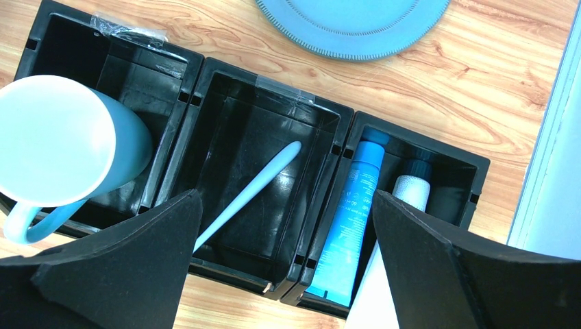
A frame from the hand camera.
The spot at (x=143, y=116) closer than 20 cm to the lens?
no
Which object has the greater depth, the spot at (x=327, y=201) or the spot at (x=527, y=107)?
the spot at (x=527, y=107)
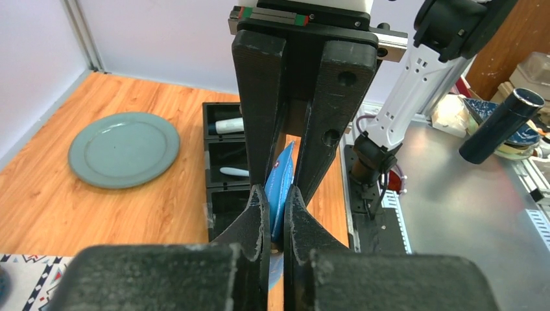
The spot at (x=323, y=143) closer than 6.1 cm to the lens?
no
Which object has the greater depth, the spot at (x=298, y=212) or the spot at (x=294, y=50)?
the spot at (x=294, y=50)
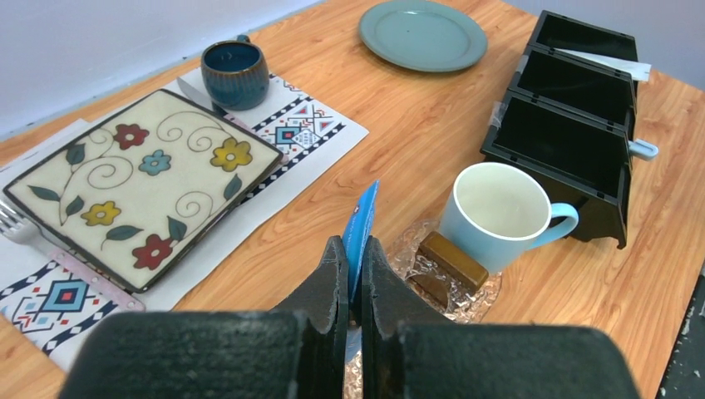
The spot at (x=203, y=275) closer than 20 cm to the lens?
no
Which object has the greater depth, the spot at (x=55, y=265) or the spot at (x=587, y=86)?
the spot at (x=587, y=86)
